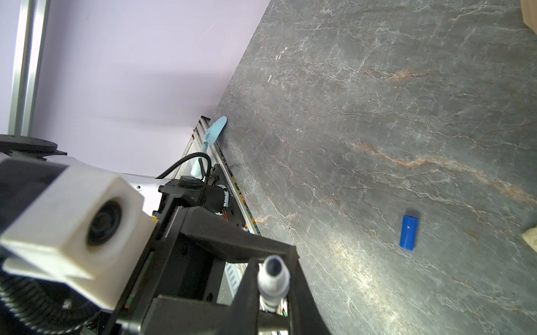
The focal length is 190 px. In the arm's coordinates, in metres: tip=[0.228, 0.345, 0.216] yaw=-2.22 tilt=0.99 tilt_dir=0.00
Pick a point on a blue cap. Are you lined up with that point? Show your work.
Blue cap: at (409, 221)
Going straight down, the gripper lands at: (379, 235)
Gap right in the picture ≈ 0.036 m
Gap up in the picture ≈ 0.016 m
Picture right, in the arm's axes = (cos(yaw), sin(yaw)) = (cos(-2.22), sin(-2.22)) = (-0.605, -0.797)
Picture up, in the arm's axes = (-sin(yaw), cos(yaw)) = (0.797, -0.605)
Move = gap right · picture right + gap up · picture up = 0.036 · (-0.605, -0.797) + 0.016 · (0.797, -0.605) = (-0.009, -0.038) m
Goal = tip + move = (0.228, 0.345) + (-0.009, -0.038) = (0.219, 0.307) m
Distance to move = √((-0.009)² + (-0.038)²) = 0.039 m
Lined up (within 0.02 m)? 0.039 ≥ 0.02, so no
